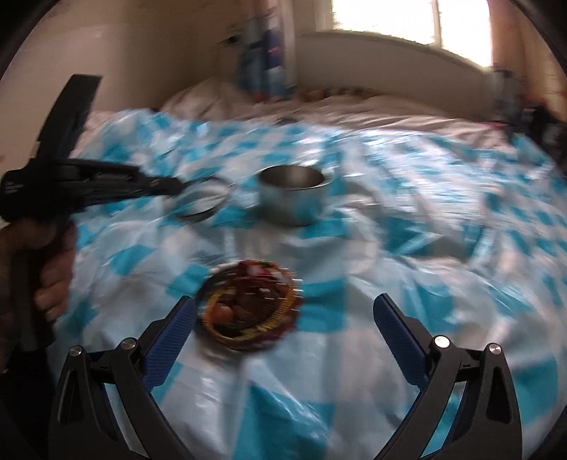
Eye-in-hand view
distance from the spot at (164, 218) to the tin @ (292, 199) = 8.1in
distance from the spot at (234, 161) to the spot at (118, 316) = 13.7in
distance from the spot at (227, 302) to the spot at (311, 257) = 3.7in
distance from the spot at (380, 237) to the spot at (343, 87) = 40.1in
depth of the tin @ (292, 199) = 9.7in
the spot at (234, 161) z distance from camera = 16.0in
